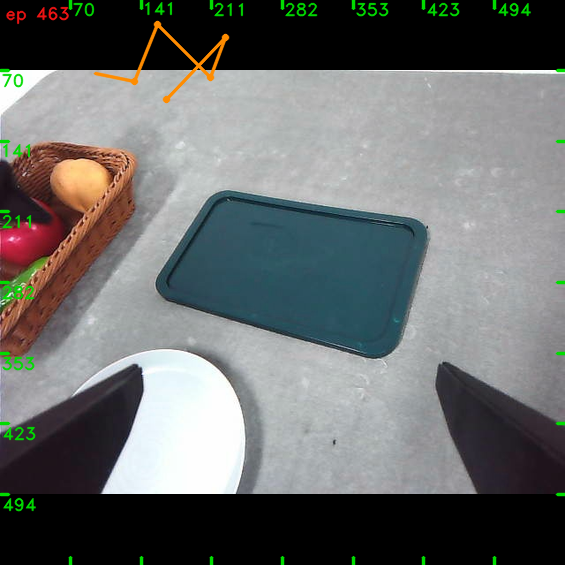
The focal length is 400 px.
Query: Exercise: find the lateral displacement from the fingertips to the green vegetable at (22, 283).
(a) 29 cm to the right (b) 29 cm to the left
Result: b
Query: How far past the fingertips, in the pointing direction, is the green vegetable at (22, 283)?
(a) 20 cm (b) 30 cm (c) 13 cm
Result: b
